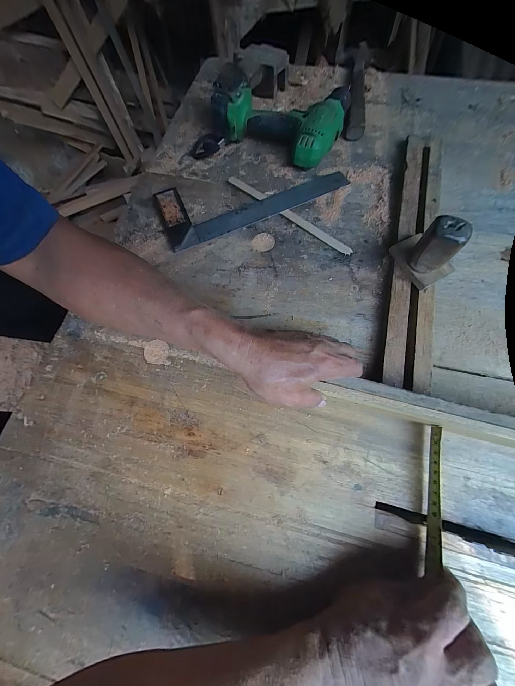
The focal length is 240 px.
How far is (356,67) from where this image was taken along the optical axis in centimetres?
46.4

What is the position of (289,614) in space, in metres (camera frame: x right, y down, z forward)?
(0.031, 0.261, 0.230)

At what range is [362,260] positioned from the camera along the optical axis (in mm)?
355

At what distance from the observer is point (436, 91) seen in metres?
0.47

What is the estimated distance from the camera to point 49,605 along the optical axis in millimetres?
242

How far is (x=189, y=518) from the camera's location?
26.1cm

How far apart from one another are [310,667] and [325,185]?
0.55m

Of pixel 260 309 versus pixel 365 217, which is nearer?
pixel 260 309

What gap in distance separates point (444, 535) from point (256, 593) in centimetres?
20.3

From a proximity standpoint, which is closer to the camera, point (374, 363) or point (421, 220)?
point (374, 363)

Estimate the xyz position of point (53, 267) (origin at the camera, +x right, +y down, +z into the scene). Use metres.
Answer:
(-0.192, -0.071, 0.227)

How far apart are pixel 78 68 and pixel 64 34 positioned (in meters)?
0.12

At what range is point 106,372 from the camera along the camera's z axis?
0.32 m

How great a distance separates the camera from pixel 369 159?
415 mm

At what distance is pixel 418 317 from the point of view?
306mm

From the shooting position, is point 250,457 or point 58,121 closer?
point 250,457

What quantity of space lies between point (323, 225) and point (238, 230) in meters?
0.13

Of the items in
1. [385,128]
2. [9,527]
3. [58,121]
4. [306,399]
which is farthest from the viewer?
[58,121]

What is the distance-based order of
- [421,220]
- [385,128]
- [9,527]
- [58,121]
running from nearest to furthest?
1. [9,527]
2. [421,220]
3. [385,128]
4. [58,121]

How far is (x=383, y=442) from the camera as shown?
0.28 meters

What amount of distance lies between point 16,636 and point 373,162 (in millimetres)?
758

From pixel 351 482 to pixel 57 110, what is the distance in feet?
7.84

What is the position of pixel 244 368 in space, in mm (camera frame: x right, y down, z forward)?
(-11, 22, 213)
